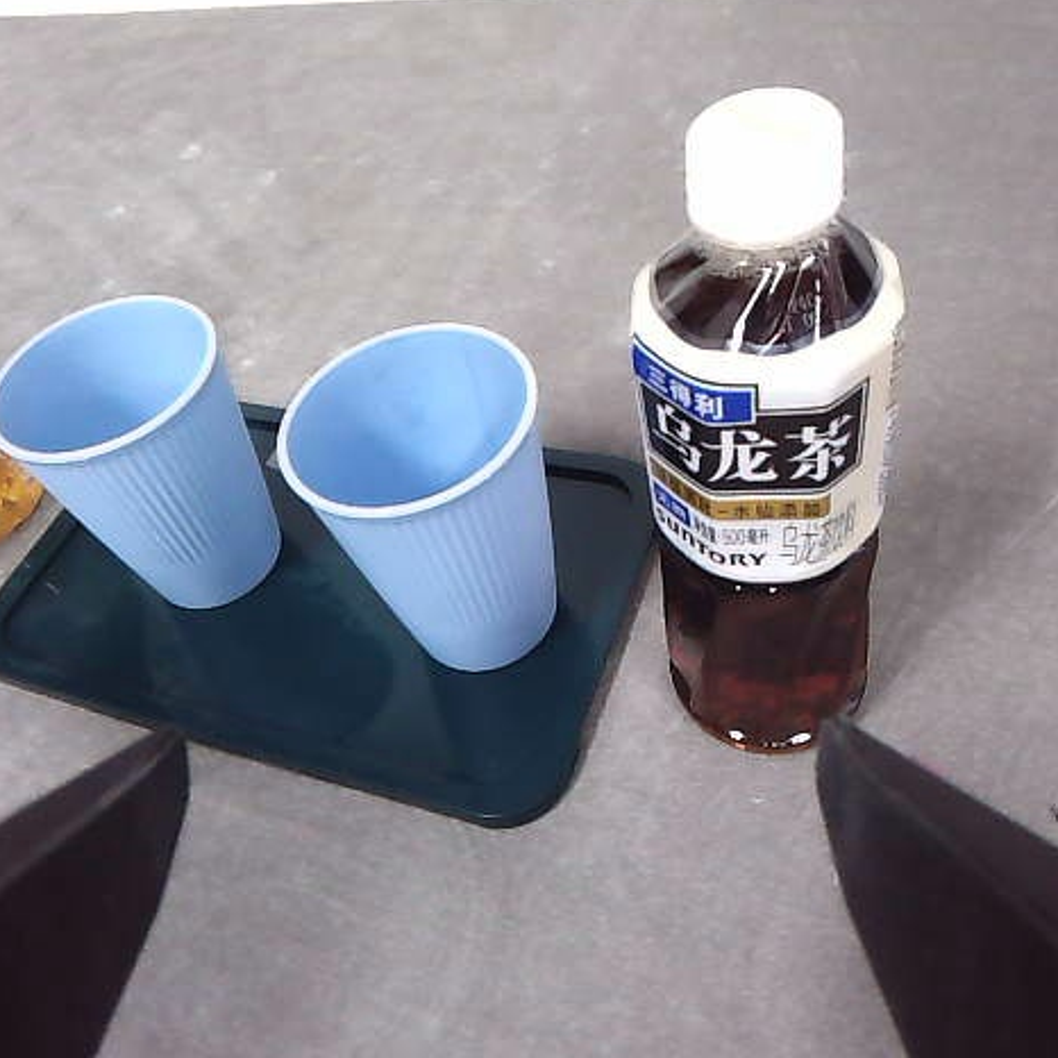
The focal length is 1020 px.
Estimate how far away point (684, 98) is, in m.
0.606
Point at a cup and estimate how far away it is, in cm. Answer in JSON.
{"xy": [112, 405], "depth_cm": 40.2}
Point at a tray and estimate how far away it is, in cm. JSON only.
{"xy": [298, 677], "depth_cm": 39.1}
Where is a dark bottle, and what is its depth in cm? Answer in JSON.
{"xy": [768, 318], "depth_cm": 21.3}
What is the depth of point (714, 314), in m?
0.217
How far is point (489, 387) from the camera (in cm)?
34.5
